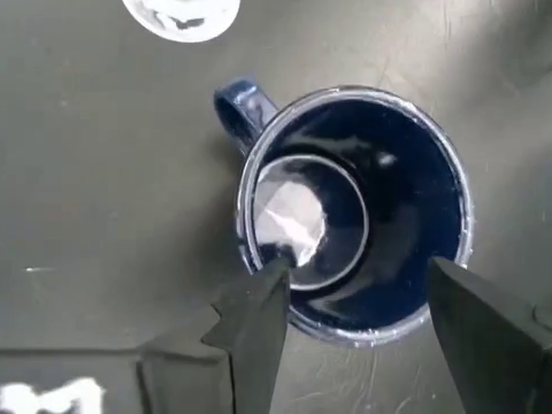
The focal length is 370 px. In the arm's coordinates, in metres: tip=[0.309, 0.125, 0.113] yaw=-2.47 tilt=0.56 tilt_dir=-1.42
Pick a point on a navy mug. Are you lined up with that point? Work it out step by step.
Navy mug: at (357, 205)
Spot straight below the gripper: (280, 262)
Error right in the image ≈ 0.036 m
Error up in the image ≈ 0.031 m
Image right, in the arm's axes = (cos(yaw), sin(yaw)) = (cos(-2.47), sin(-2.47)) = (-0.783, -0.622)
Image up, in the arm's axes = (-sin(yaw), cos(yaw)) = (0.622, -0.783)
Move = error right × image right + error up × image up = 0.036 × (-0.783, -0.622) + 0.031 × (0.622, -0.783) = (-0.009, -0.047) m
Target = tip + move = (0.309, 0.125) + (-0.009, -0.047) = (0.300, 0.078) m
Length of the move = √((-0.009)² + (-0.047)²) = 0.048 m
Lined up (within 0.02 m)? 0.048 ≥ 0.02, so no
